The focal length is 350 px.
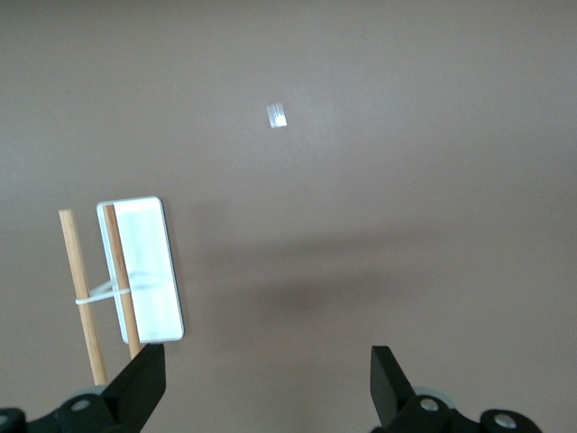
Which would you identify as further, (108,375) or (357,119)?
(108,375)

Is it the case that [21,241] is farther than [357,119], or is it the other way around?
[21,241]

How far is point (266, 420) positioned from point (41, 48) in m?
0.70

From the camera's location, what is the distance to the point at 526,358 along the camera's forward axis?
558mm

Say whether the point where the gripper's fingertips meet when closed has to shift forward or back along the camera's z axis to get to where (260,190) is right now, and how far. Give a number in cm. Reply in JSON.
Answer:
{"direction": "forward", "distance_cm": 37.9}

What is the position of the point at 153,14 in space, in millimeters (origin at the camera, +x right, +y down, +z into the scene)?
(-204, -305, 514)

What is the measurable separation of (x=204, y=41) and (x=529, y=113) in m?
0.49

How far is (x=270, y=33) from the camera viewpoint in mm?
508

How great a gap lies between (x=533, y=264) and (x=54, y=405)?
84.5 centimetres

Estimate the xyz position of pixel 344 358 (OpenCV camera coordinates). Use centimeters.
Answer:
(8.9, 22.9, 57.6)

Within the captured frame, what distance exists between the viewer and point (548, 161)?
51.1 centimetres

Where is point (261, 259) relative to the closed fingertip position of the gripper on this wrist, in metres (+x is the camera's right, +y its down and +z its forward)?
(-0.038, 0.000, 0.395)

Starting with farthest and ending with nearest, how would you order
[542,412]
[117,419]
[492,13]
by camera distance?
[542,412]
[492,13]
[117,419]

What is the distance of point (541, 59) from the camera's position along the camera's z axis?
0.49 m

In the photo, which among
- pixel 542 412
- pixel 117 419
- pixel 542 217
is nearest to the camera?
pixel 117 419

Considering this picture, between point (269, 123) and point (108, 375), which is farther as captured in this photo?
point (108, 375)

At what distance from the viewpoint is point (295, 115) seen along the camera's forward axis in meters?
0.52

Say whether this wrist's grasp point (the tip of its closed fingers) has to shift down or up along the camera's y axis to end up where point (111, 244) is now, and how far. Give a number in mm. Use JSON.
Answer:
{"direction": "up", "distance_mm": 30}

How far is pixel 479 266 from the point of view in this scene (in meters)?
0.54

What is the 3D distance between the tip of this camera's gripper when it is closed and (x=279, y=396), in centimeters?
49.1

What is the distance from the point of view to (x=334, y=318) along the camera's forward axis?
567 mm

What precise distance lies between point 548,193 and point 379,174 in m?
0.25

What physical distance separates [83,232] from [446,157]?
587 millimetres

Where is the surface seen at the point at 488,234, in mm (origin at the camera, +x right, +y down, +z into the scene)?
(302, 22, 532)

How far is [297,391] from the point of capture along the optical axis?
1.937 ft

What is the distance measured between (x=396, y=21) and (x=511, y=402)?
627mm

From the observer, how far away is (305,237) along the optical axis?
1.805ft
